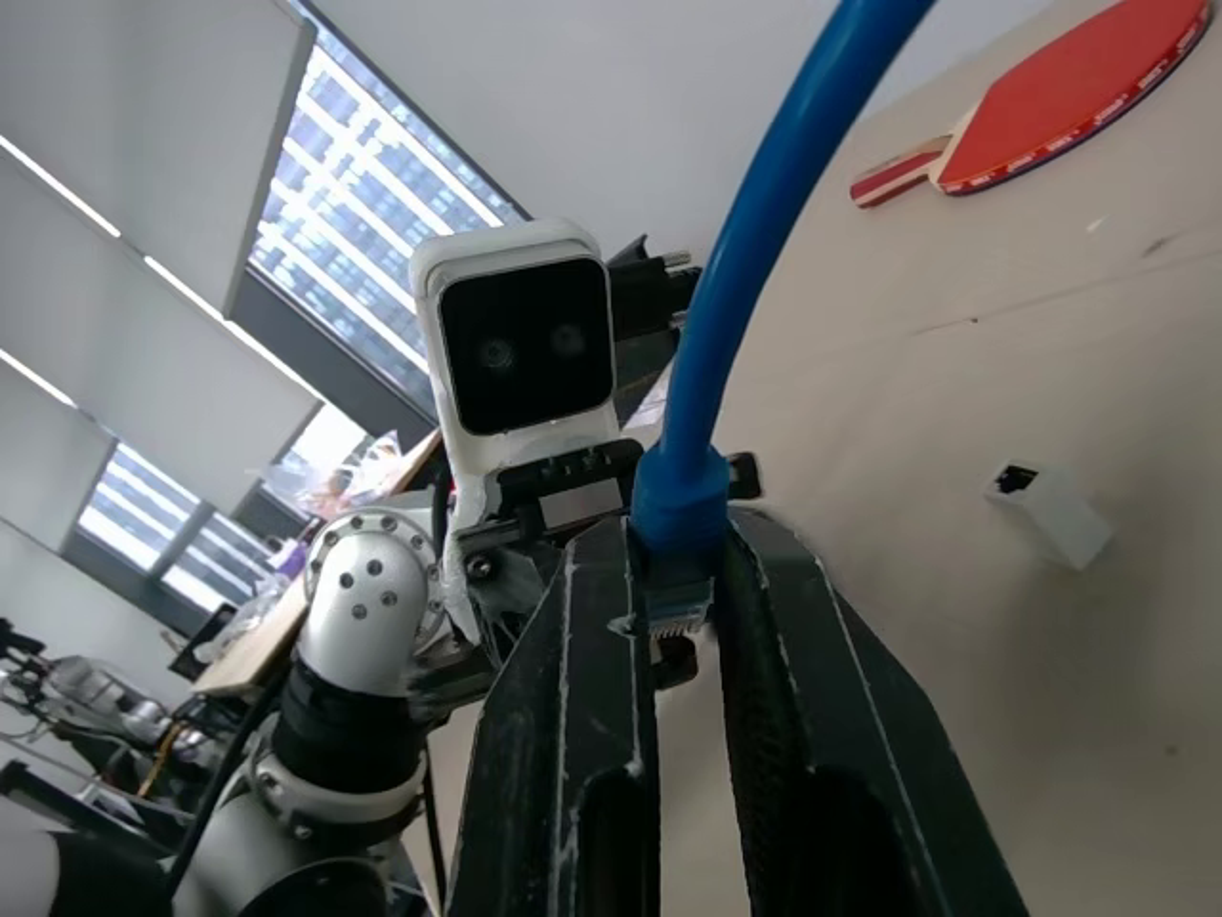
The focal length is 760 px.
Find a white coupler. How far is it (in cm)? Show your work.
Position in the image: (1051, 516)
Edge pixels: (1005, 464), (1097, 553)
Apparent size = √((1097 − 1005)² + (553 − 464)²) = 128 px
True size ≈ 3.7 cm
Distance from the camera = focal length × true size / apparent size = 760 × 3.7 / 128 = 22.0 cm
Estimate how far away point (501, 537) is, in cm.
18.8
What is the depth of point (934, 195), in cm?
50.4
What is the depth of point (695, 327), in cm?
7.2
